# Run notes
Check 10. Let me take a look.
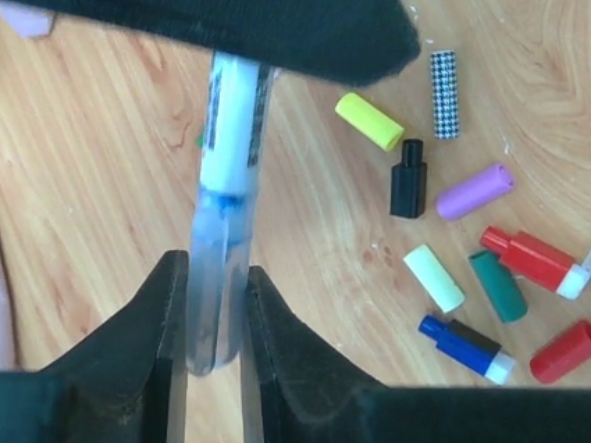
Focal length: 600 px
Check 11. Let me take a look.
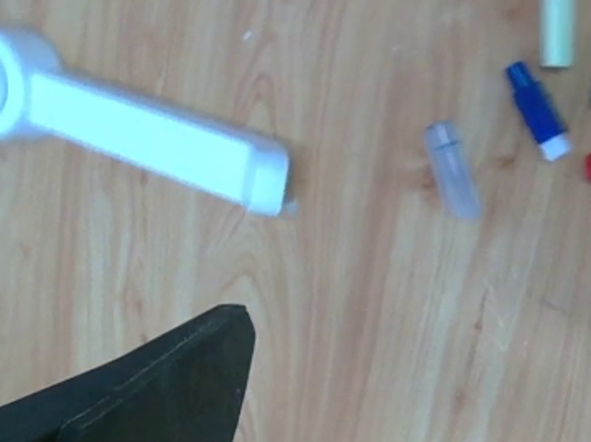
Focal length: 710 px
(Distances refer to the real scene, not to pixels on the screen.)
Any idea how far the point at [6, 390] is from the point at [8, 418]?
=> around 45 centimetres
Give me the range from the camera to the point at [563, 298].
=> around 29 centimetres
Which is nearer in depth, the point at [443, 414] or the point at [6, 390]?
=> the point at [443, 414]
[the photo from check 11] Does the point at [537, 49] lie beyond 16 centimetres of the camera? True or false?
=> true
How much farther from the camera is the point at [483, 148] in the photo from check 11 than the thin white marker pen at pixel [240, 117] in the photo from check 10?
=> 19 centimetres
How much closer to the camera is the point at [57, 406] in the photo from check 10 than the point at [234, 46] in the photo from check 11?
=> 32 centimetres
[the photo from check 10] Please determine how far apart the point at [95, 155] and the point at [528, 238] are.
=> around 27 centimetres
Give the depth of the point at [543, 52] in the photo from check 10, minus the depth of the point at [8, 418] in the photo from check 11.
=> 14 centimetres
